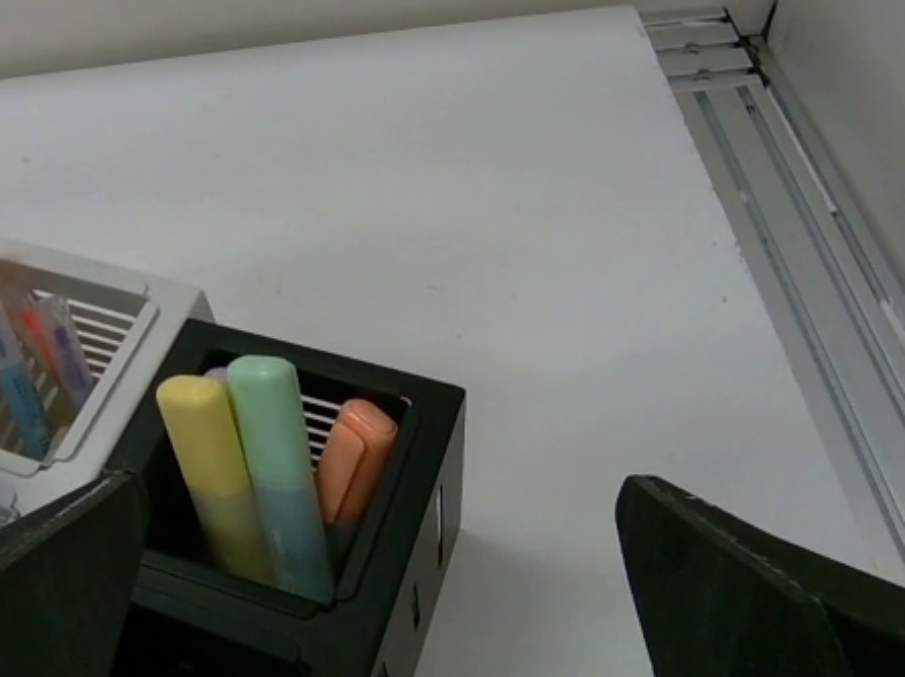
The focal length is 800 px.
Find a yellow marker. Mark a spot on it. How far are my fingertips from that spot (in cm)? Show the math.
Where the fingertips would meet: pixel (376, 491), depth ≈ 14.9 cm
Yellow marker: pixel (191, 404), depth ≈ 25.2 cm
Ahead = object depth − fingertip depth = 25.2 − 14.9 = 10.3 cm
Right of the fingertips ≈ -5.8 cm
Down from the fingertips ≈ -1.3 cm
Straight-line distance = √(ahead² + right² + down²) = √(10.3² + (-5.8)² + (-1.3)²) = 11.9 cm
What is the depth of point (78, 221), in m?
0.504
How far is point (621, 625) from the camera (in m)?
0.350
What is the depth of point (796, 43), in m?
0.580
